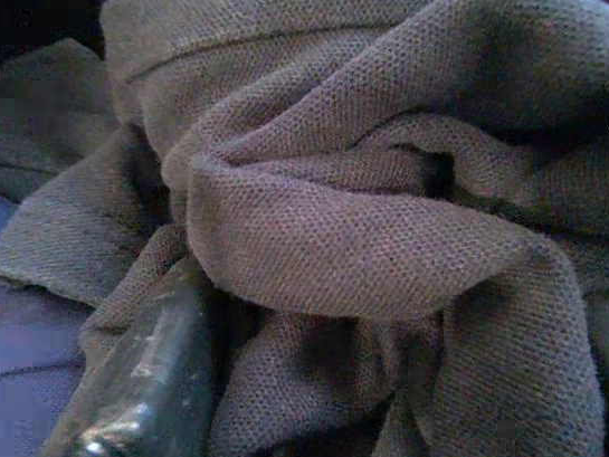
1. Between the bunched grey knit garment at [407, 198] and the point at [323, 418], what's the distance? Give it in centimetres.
3.6 cm
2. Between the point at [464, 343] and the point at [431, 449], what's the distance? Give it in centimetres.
1.7 cm
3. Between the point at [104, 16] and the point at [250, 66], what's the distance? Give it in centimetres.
3.7 cm
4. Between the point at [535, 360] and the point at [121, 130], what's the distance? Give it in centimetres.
9.9 cm
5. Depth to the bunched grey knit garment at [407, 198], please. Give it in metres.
0.064 m
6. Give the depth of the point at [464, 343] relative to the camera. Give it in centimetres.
6.3 cm
